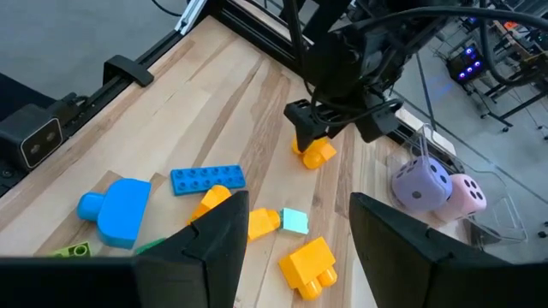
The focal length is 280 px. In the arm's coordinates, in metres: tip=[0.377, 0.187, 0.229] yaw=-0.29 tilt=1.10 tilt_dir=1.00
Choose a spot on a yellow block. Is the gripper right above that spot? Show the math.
Yellow block: at (306, 265)
Spot straight below the gripper: (169, 304)
Offset right in the image ≈ 0.148 m
Offset up in the image ≈ 0.053 m
Image right, in the arm's axes = (cos(yaw), sin(yaw)) = (cos(-0.29), sin(-0.29)) = (0.958, -0.286)
Image up, in the arm's axes = (-sin(yaw), cos(yaw)) = (0.286, 0.958)
Move = offset right × image right + offset up × image up = 0.148 × (0.958, -0.286) + 0.053 × (0.286, 0.958) = (0.157, 0.008) m
Target = tip + move = (0.377, 0.187) + (0.157, 0.008) = (0.534, 0.195) m
Length of the move = √(0.157² + 0.008²) = 0.157 m
Lined up (within 0.02 m)? 0.157 ≥ 0.02, so no
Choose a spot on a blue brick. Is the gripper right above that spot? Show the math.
Blue brick: at (193, 180)
Spot straight below the gripper: (169, 304)
Offset right in the image ≈ -0.006 m (measured parallel to the ground, though from here the point appears right of the landing spot)
Offset up in the image ≈ 0.138 m
Image right, in the arm's axes = (cos(yaw), sin(yaw)) = (cos(-0.29), sin(-0.29)) = (0.958, -0.286)
Image up, in the arm's axes = (-sin(yaw), cos(yaw)) = (0.286, 0.958)
Move = offset right × image right + offset up × image up = -0.006 × (0.958, -0.286) + 0.138 × (0.286, 0.958) = (0.034, 0.134) m
Target = tip + move = (0.377, 0.187) + (0.034, 0.134) = (0.411, 0.321) m
Length of the move = √(0.034² + 0.134²) = 0.138 m
Lined up (within 0.02 m)? 0.138 ≥ 0.02, so no
